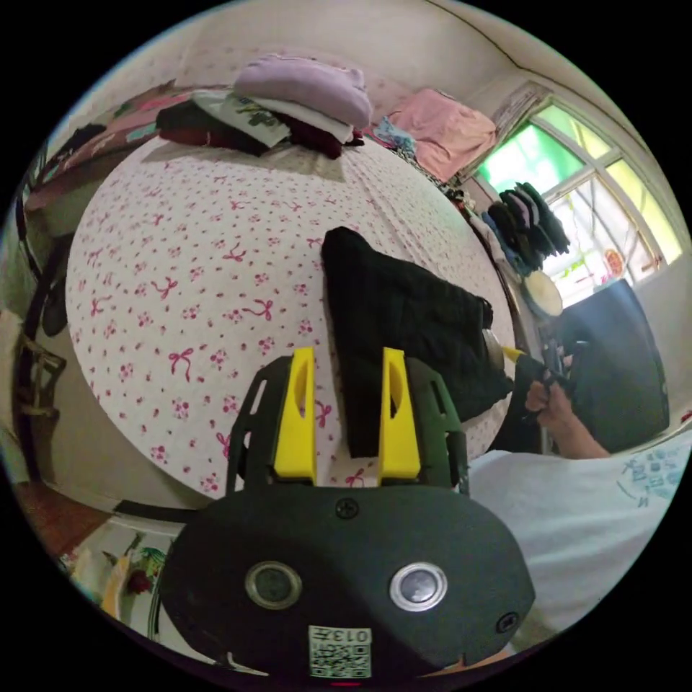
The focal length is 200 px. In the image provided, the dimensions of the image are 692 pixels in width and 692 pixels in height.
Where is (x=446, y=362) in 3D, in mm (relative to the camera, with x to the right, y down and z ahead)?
(158, 17, 308)

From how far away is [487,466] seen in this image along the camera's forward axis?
29.0cm

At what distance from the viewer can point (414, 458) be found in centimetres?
6.5

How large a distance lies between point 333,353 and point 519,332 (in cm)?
89.8

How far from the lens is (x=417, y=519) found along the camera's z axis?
0.042m

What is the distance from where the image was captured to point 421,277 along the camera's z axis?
0.306 metres

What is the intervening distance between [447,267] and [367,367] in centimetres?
44.2

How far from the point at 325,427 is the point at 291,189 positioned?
42.1 centimetres

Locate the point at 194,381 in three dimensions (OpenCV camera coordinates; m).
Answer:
(-0.156, 0.030, 0.168)

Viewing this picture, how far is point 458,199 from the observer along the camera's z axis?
3.780 feet

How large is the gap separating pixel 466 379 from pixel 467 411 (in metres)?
0.059

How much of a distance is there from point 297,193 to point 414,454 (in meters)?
0.444

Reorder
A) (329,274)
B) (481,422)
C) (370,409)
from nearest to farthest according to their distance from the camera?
(370,409) < (329,274) < (481,422)

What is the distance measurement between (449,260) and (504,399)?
1.414ft

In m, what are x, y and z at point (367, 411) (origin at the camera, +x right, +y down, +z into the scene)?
(0.021, 0.067, 0.221)

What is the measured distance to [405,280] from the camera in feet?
0.943

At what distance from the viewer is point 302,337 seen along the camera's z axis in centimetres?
24.0

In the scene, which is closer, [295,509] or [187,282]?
[295,509]

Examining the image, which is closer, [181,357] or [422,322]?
[181,357]

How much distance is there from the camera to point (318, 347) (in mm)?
246

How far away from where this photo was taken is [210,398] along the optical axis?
0.172m

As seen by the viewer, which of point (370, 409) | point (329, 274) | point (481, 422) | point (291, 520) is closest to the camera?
point (291, 520)

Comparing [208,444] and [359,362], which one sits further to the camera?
[359,362]
